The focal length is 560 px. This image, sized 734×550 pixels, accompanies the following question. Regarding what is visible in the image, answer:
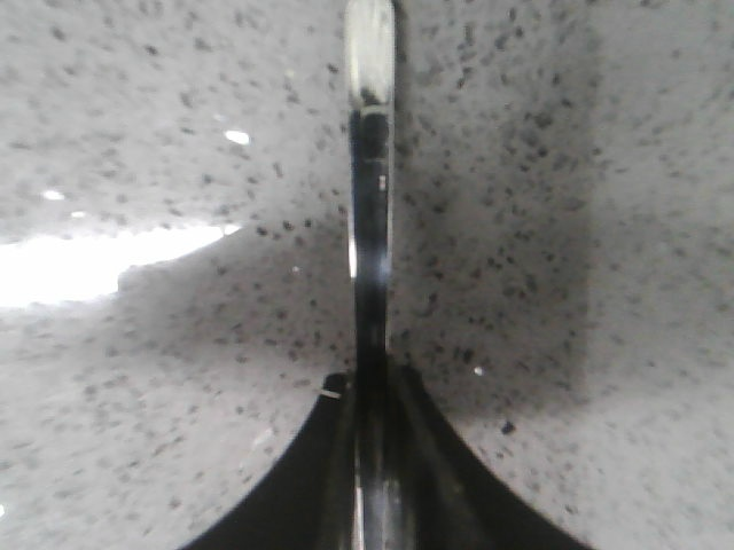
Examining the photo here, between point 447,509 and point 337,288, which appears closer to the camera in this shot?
point 447,509

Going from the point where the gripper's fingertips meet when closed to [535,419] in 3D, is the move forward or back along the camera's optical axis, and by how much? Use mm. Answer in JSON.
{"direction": "forward", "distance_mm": 19}

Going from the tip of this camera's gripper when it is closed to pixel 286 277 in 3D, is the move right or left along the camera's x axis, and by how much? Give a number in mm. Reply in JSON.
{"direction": "left", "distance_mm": 19}

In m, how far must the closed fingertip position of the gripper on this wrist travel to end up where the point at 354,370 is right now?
0.015

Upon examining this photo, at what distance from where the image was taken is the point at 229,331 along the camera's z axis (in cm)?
12.3

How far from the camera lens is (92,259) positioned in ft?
0.381

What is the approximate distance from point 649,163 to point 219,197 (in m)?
0.089

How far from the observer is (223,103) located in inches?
4.26

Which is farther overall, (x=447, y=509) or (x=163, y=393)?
(x=163, y=393)

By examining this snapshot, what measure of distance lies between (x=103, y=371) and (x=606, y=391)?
11.5 cm

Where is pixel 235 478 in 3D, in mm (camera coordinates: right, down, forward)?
(-30, 51, 135)

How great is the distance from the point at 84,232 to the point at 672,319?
0.422ft

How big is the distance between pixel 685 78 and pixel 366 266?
0.073 metres

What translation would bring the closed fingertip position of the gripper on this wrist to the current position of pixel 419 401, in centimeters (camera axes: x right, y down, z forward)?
(0.7, -0.8, -1.8)

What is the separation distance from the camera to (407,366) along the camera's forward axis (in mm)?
129

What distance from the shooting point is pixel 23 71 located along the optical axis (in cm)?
10.4

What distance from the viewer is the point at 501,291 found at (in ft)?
0.409

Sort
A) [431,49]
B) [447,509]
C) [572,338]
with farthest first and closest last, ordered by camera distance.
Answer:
[572,338] > [431,49] > [447,509]

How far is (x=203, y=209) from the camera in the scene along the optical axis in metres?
0.115

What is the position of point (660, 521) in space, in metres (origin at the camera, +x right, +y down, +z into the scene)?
(0.077, 0.068, 0.148)

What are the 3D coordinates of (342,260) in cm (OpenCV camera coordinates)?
(-0.4, 0.0, 12.0)

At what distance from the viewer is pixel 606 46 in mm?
110

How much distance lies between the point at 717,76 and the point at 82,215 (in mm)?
129

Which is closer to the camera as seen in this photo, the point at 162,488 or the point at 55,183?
the point at 55,183

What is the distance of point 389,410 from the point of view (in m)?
0.095

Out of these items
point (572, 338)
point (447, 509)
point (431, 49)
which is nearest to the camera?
point (447, 509)

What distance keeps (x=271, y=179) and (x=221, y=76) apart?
2.1cm
